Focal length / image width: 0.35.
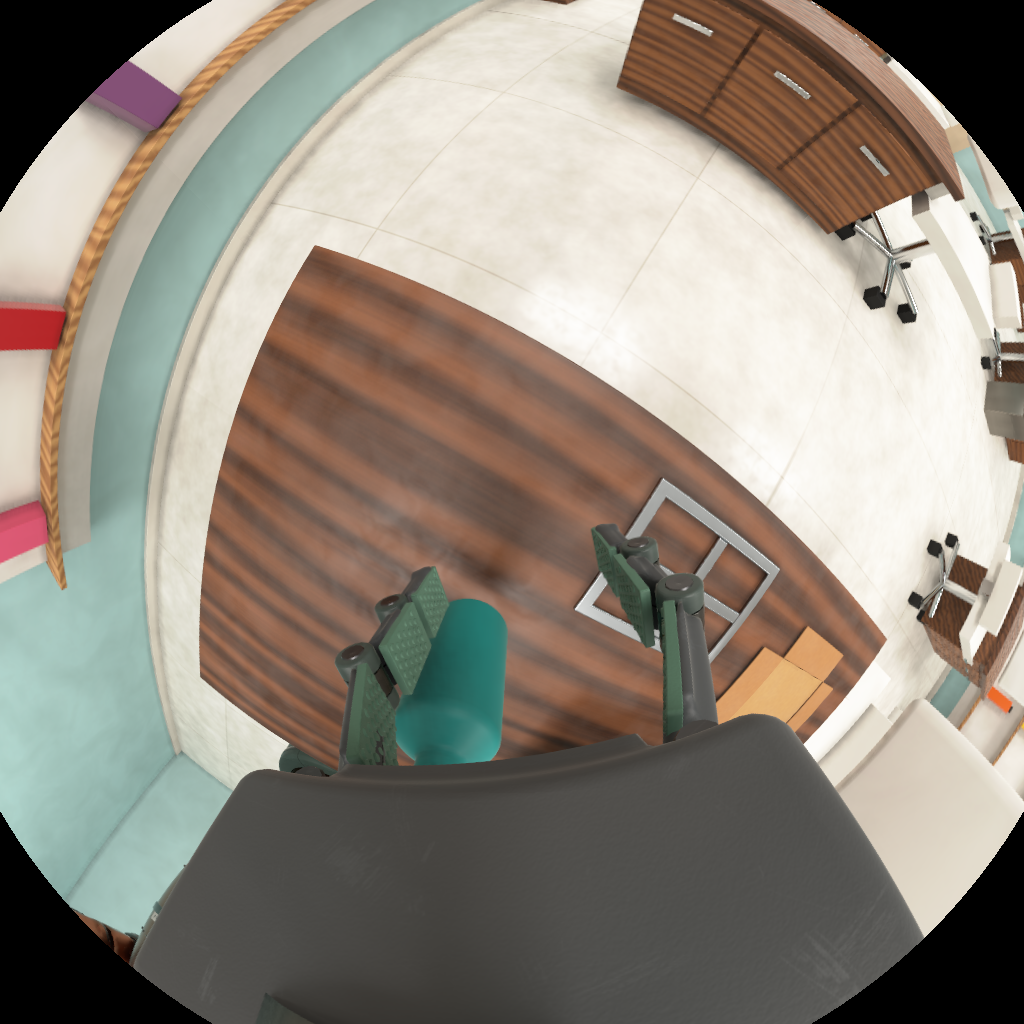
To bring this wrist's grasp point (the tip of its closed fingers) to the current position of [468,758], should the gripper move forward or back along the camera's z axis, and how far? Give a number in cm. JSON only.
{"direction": "back", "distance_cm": 3.0}

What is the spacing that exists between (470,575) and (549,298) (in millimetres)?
906

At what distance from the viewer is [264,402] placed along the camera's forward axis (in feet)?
0.90

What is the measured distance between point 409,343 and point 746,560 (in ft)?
1.21

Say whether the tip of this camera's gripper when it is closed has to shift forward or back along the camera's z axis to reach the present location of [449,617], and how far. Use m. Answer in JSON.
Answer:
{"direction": "forward", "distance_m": 0.053}

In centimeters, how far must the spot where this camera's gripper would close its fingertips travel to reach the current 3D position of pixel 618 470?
15.9

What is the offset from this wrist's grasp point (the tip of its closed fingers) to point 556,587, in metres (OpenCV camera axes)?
(0.037, 0.033, 0.142)

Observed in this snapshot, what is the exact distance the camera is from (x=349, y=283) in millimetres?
247

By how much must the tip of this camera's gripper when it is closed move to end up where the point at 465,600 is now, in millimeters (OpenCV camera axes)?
(-35, 27, 74)

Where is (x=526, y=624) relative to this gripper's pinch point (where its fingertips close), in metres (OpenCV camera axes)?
(0.011, 0.070, 0.152)

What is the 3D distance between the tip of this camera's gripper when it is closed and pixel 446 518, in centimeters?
14.4

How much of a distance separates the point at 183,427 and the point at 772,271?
233.8cm

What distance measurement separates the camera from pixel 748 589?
308 millimetres

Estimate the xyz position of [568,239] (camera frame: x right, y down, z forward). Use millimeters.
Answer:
(170, -818, 848)

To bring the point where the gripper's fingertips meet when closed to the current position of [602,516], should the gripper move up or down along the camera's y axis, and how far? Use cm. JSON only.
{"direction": "up", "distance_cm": 3.0}

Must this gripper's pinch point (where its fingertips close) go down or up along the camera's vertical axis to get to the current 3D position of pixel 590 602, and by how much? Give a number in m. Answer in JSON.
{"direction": "down", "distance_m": 0.047}

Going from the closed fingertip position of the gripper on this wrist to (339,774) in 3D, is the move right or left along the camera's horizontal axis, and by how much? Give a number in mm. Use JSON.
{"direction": "left", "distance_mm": 33}

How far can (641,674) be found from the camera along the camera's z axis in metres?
0.33

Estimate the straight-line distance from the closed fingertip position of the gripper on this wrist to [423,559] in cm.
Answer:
16.1

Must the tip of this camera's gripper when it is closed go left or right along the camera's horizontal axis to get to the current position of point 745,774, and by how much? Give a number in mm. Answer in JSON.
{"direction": "right", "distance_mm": 24}
